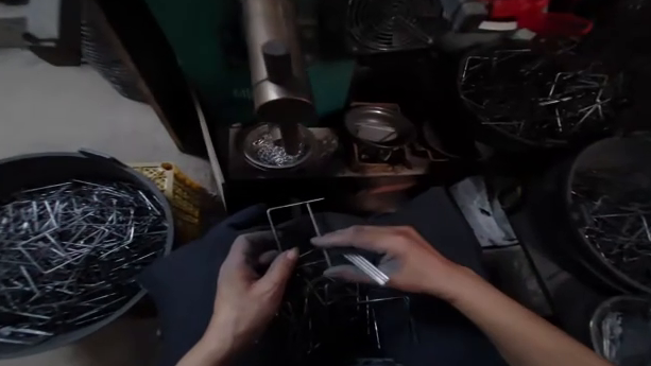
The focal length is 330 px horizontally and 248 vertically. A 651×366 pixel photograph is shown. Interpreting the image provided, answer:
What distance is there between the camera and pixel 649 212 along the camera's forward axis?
0.596 metres

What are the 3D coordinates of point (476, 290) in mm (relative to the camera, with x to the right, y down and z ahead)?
(143, 135, 309)

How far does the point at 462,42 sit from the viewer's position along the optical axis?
2.518 feet

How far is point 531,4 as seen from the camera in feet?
2.205

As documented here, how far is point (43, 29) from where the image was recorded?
28.8 cm

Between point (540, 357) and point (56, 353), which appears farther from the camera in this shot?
point (56, 353)

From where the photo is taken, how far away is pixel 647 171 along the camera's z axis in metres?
0.678

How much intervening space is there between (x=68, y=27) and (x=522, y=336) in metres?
0.549

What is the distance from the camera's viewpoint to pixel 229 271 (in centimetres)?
31.9

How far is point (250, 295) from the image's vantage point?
0.301m

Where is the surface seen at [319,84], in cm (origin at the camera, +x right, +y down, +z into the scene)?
(-1.1, -27.1, 69.3)

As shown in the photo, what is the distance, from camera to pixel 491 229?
0.761 metres

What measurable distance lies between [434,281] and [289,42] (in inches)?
11.49

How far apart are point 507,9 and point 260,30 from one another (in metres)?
0.693

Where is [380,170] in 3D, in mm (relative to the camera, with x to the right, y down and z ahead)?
(141, -42, 845)

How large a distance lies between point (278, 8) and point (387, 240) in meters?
0.270

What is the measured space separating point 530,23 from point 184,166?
1.040 meters

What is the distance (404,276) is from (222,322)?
0.169 m

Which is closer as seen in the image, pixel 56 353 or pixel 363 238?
pixel 363 238

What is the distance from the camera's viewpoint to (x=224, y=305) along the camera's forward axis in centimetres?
30.3
